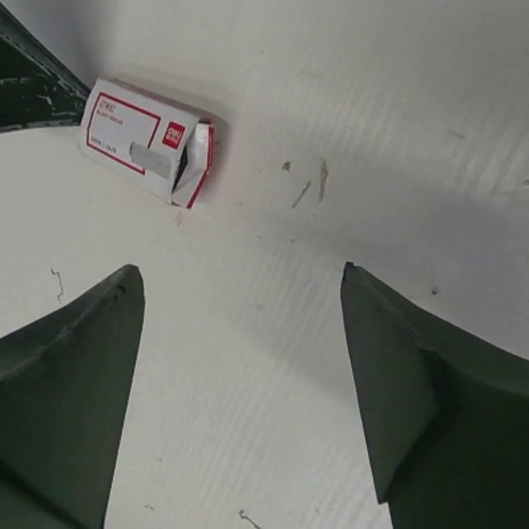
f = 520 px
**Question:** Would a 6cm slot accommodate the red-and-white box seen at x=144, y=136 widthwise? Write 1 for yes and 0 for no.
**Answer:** 1

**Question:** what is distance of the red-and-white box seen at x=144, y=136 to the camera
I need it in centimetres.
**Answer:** 22.3

